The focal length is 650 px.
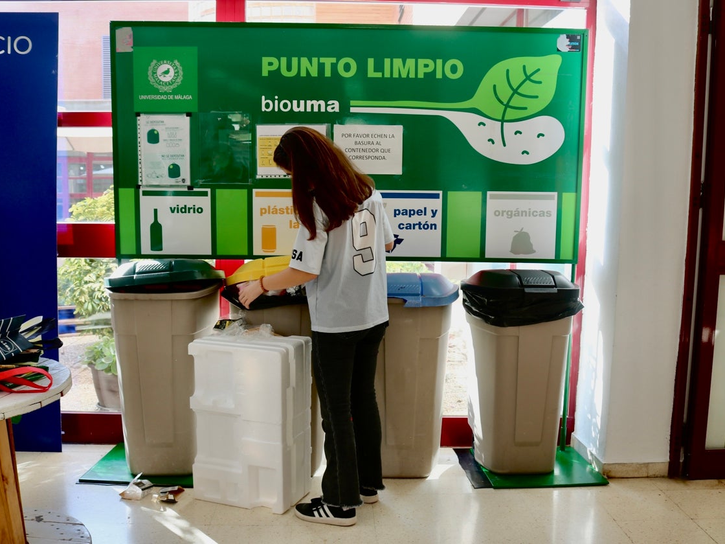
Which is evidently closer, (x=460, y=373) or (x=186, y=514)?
(x=186, y=514)

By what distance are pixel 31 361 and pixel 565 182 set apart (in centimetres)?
259

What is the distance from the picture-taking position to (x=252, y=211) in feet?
11.1

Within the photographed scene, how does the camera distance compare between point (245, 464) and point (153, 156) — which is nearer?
point (245, 464)

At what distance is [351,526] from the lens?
274cm

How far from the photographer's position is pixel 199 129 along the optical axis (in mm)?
3326

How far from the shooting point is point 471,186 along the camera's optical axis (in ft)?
11.1

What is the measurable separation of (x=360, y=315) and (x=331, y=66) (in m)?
1.43

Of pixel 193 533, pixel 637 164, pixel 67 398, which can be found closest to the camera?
pixel 193 533

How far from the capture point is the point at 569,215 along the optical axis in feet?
11.1

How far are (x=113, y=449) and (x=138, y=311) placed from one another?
3.03ft

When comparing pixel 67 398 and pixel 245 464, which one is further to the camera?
pixel 67 398

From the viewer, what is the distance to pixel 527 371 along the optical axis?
3.14m

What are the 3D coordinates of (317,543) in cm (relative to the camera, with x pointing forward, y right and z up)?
(260, -18, -109)

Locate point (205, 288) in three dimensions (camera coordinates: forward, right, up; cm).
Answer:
(313, -75, -8)

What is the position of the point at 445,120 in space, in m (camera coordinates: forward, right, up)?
(3.34, 0.43, 0.78)

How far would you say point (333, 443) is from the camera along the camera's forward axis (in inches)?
106

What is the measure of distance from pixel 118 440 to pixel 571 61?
10.4ft

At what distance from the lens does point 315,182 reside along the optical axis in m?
2.47

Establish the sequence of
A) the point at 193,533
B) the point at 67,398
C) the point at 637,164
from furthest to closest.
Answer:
the point at 67,398 > the point at 637,164 > the point at 193,533

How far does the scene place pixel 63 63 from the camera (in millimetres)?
3495

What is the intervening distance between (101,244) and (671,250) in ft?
9.68

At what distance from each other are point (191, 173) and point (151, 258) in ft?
1.61
